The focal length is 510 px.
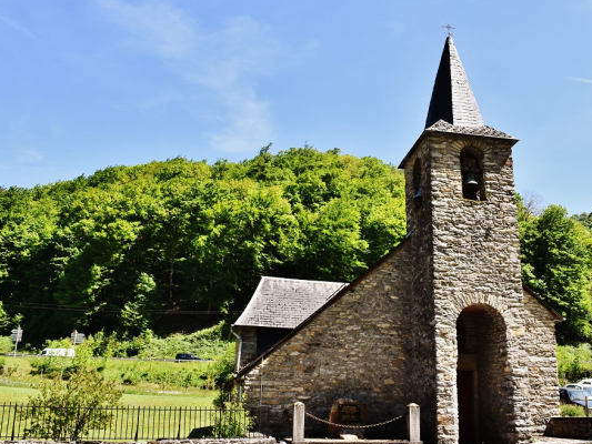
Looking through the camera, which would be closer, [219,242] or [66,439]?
[66,439]

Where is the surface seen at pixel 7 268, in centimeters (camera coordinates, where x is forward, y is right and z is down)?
(5497, -2974, 471)

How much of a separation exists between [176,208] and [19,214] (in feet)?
79.6

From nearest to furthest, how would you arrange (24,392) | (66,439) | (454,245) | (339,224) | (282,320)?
(66,439) → (454,245) → (282,320) → (24,392) → (339,224)

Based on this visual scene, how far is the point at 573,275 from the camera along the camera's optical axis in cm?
4284

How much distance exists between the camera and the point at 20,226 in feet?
195

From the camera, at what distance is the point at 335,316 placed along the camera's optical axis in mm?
16254

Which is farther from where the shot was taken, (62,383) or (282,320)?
(282,320)

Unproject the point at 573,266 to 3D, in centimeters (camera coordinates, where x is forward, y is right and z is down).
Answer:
(4306, 2416, 393)

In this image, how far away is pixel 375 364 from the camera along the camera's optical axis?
16.0 meters

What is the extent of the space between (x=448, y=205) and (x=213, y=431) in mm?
9284

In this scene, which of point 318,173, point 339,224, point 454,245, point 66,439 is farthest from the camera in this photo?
point 318,173

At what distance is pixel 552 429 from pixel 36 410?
14.2m

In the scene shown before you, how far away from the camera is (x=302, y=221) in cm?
4893

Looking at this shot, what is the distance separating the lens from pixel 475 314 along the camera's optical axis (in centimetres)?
1659

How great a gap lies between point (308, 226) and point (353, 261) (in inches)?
261

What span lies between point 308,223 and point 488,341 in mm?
32494

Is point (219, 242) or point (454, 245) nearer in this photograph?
point (454, 245)

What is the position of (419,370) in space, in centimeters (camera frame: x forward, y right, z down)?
(1567, 381, 456)

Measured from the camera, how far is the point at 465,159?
16634mm

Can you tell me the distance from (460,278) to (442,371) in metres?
2.74

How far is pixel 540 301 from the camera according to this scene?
16.4 meters

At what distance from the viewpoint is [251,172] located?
244 feet
